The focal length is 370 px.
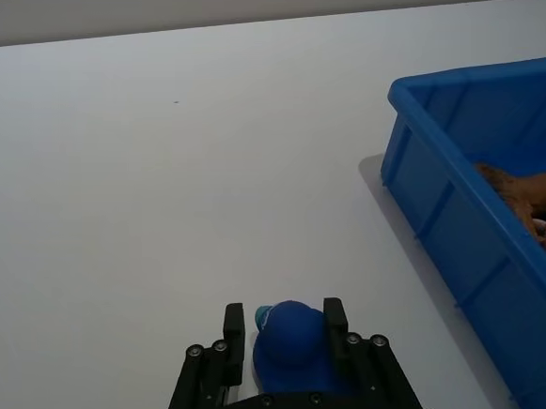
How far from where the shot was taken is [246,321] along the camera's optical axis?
0.19 meters

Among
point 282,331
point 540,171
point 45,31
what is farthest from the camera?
point 45,31

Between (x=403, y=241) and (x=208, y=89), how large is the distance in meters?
0.20

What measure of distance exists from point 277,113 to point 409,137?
0.390 ft

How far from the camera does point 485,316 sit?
0.588ft

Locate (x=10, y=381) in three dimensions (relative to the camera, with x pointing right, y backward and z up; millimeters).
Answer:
(-117, -164, -79)

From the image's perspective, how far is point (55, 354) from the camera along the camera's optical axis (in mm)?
173

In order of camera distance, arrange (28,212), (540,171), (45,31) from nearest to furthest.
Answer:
1. (28,212)
2. (540,171)
3. (45,31)

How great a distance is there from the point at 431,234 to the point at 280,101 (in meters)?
0.16

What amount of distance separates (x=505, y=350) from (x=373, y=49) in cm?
30.0

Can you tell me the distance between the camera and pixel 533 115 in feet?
0.83

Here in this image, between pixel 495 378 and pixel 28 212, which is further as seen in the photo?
pixel 28 212

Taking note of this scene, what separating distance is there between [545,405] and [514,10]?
47.5 centimetres

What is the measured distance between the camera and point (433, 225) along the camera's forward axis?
0.21 m

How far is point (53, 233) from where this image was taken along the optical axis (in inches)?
8.31

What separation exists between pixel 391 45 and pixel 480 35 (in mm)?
113

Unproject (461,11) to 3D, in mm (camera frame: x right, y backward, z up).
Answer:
(228, -441, 233)

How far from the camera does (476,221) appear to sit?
0.17 metres

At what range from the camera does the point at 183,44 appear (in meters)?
0.35

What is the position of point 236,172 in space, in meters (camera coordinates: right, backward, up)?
(-0.025, -0.252, 0.022)

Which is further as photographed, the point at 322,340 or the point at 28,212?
the point at 28,212

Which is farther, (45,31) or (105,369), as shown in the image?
(45,31)

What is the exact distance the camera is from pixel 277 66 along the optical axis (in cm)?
33.9
